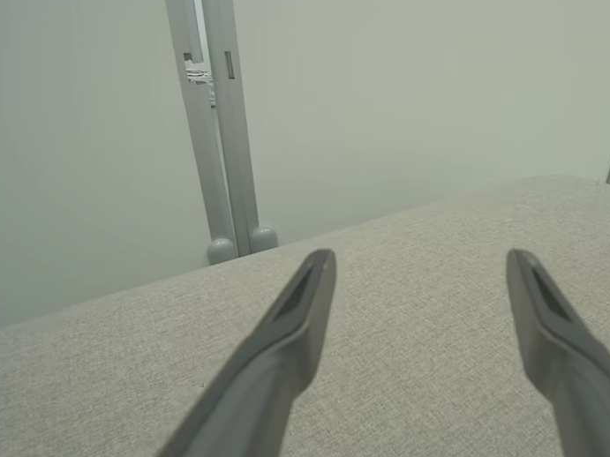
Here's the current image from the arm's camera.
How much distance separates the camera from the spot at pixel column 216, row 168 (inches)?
around 25.9 inches

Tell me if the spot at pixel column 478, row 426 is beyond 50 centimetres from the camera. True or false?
false

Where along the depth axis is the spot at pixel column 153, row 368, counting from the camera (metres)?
around 0.279 metres

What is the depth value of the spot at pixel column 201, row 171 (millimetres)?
around 653 millimetres

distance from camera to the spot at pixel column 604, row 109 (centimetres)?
around 92.4 centimetres

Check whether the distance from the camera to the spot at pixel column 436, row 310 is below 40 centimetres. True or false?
true

